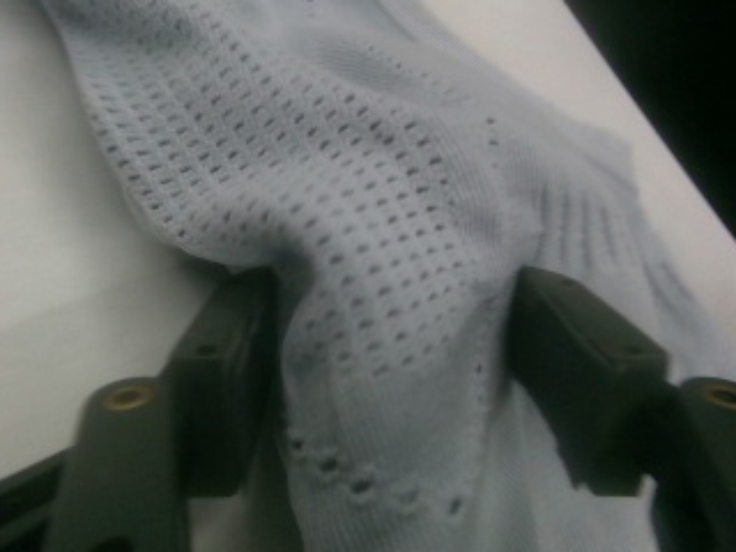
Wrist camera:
**Please tell me the depth of the perforated knit @ column 355, row 148 as seen from the camera.
[a] 0.06 meters
[b] 0.10 meters
[c] 0.16 meters
[d] 0.03 meters**
[b]

**How far away does the spot at pixel column 362, row 385 sit from the point where this was shot?
[a] 0.08 meters
[b] 0.27 meters
[c] 0.04 meters
[d] 0.15 meters**
[a]

**What's the straight distance from the perforated knit @ column 355, row 148 over to the spot at pixel column 428, row 357?
[a] 0.07 meters
[b] 0.13 meters
[c] 0.04 meters**
[c]

**How far is the spot at pixel column 196, row 461 from the spot at pixel column 362, row 385? A rough figure will do.**
0.03 meters

